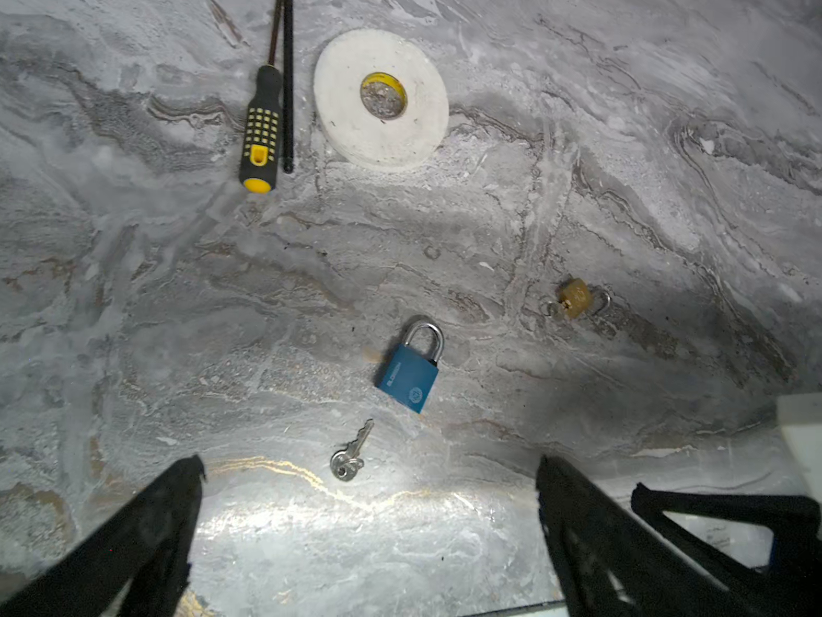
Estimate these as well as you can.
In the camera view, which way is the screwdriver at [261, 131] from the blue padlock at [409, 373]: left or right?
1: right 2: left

2

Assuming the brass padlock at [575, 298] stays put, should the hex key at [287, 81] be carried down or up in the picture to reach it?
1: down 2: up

1

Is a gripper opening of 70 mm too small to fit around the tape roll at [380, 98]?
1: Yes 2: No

1

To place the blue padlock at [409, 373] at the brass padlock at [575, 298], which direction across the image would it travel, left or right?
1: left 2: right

2

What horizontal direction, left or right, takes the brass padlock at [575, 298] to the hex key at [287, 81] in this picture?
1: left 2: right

1

